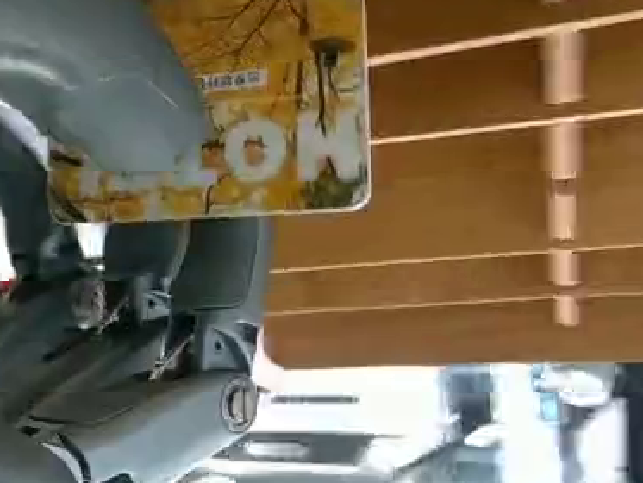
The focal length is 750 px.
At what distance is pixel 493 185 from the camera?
0.210 meters

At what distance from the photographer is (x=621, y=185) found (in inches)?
7.78

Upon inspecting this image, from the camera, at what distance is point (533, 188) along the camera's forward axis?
0.207 meters

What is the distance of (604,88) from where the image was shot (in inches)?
6.24

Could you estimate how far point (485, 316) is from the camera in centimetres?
25.5
